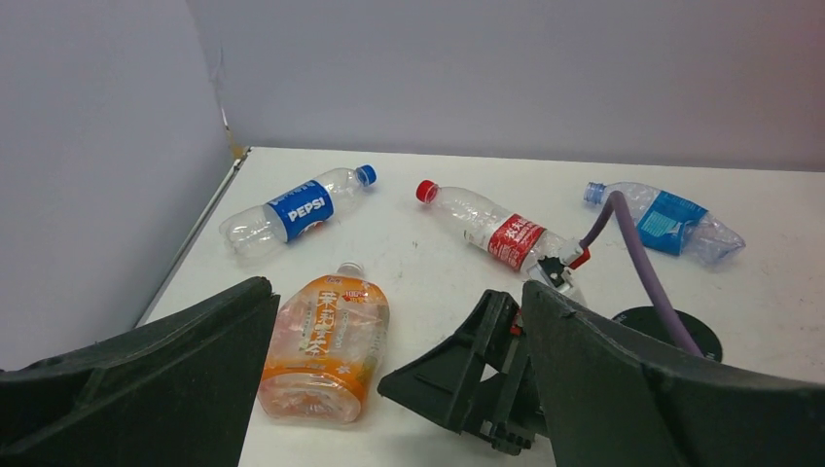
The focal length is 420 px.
<question>which way from the blue Pepsi label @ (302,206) are the jaws in the image, right or left?</question>
<answer>Right.</answer>
<question>Should the gripper translate right or left in the image frame to decrease separation from the bottle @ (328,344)?</question>
<answer>Left.</answer>
<question>vertically in the picture, does the bottle go down or up to reach the blue Pepsi label?</question>
<answer>Up.</answer>
<question>Would the gripper's fingertips be past the blue Pepsi label after a 0.6m push forward?</question>
<answer>Yes.</answer>
